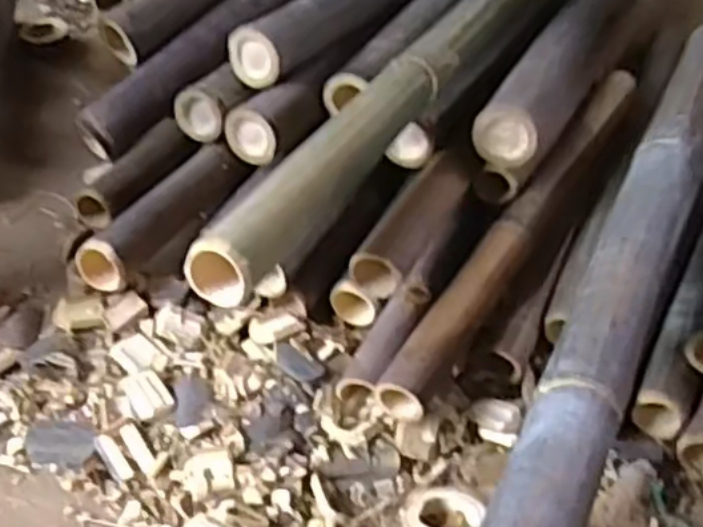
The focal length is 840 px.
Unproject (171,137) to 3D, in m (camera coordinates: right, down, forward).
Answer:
(-0.231, -0.160, 1.046)

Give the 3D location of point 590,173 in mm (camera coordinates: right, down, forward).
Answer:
(297, -113, 1100)

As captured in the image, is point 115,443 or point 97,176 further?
point 97,176

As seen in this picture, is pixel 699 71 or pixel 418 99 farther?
pixel 699 71

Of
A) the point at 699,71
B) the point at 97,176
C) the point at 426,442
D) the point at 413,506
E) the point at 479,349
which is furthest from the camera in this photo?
the point at 699,71

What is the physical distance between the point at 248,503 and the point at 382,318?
0.257 m

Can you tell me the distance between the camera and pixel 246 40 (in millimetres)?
1009

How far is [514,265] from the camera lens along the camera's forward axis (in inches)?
37.37

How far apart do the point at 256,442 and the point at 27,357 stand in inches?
10.05

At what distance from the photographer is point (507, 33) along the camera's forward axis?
1.197 meters

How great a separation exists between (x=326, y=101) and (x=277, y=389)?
1.227 ft

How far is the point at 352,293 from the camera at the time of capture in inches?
37.09

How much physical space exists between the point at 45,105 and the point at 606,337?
31.78 inches

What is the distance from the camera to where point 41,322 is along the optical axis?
867mm

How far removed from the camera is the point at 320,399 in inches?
33.46

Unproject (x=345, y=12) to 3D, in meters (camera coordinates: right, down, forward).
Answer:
(-0.010, -0.319, 1.074)

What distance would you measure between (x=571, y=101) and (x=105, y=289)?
2.148 feet

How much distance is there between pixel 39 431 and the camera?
30.29 inches

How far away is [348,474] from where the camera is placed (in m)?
0.802

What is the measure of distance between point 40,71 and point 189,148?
0.311 metres

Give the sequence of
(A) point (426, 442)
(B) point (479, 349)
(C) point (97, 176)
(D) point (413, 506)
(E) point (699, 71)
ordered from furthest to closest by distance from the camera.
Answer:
1. (E) point (699, 71)
2. (C) point (97, 176)
3. (B) point (479, 349)
4. (A) point (426, 442)
5. (D) point (413, 506)

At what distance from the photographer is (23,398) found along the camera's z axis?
0.795 metres

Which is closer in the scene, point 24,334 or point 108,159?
point 24,334
